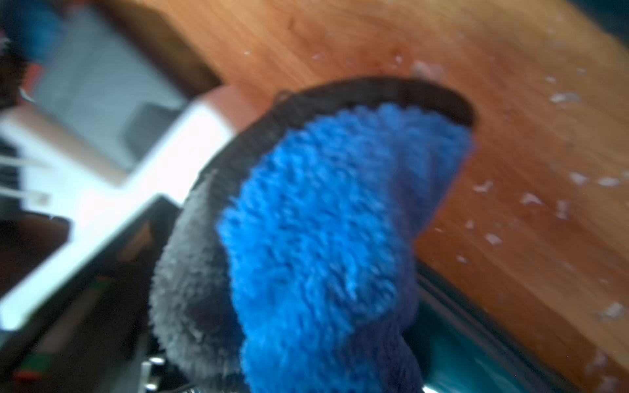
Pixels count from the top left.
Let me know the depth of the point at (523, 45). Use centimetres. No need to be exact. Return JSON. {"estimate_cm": 10}
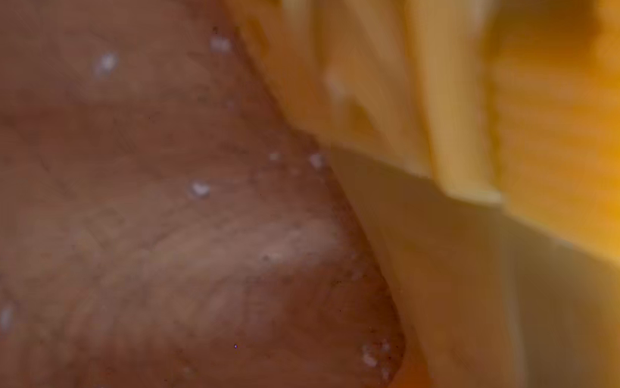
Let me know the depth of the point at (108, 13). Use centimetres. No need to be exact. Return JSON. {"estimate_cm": 9}
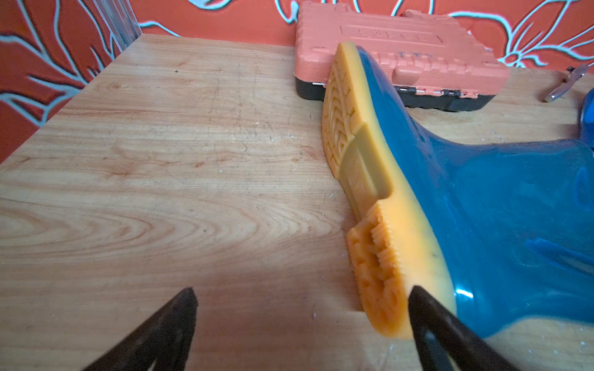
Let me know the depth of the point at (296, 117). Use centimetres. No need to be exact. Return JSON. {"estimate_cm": 26}
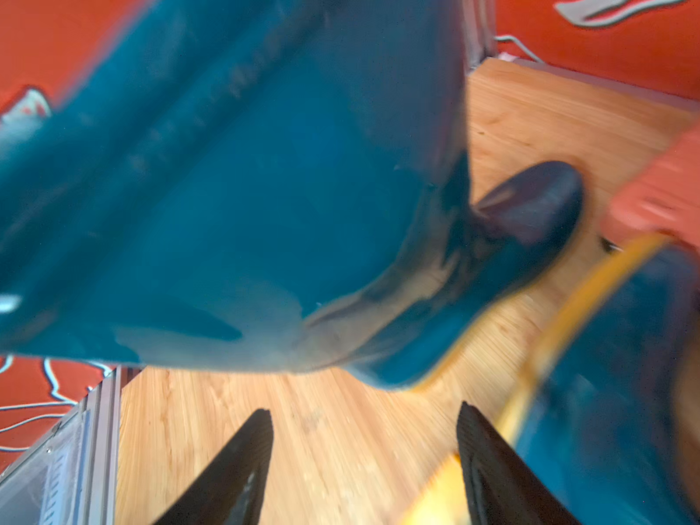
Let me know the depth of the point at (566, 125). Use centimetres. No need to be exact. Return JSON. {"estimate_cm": 31}
